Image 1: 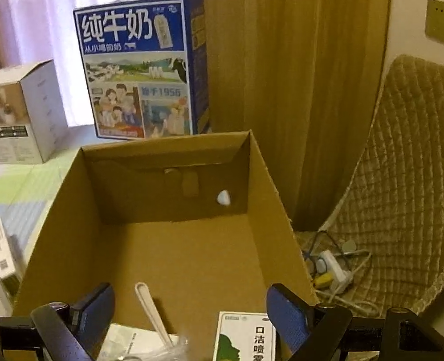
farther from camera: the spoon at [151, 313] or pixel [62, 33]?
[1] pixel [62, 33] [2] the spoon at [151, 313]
[1] pixel [62, 33]
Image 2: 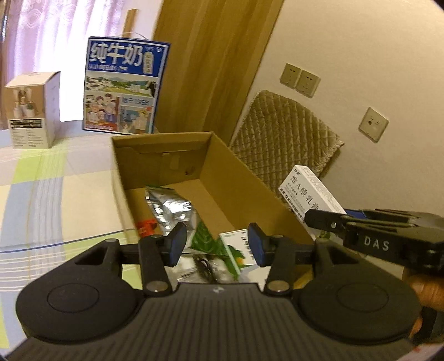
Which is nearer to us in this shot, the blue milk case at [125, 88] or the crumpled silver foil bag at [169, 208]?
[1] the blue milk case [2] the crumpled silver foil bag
[2] the crumpled silver foil bag
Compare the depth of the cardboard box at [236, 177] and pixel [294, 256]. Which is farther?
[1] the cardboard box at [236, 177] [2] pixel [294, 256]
[1] the cardboard box at [236, 177]
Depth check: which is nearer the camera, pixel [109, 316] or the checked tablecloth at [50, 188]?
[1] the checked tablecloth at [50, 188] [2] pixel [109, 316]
[2] pixel [109, 316]
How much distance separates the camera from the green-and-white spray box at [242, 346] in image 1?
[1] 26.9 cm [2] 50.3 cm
[1] 26.9 cm
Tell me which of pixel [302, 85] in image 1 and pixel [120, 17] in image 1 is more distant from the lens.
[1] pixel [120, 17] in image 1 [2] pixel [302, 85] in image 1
[2] pixel [302, 85] in image 1
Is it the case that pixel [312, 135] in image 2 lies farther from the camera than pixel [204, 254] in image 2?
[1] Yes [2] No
[1] Yes
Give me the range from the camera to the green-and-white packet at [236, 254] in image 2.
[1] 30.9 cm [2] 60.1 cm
[1] 30.9 cm
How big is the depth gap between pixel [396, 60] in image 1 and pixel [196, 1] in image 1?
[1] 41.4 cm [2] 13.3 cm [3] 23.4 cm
[2] 13.3 cm
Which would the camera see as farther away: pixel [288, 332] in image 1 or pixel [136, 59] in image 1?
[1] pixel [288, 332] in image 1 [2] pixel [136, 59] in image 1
[2] pixel [136, 59] in image 1
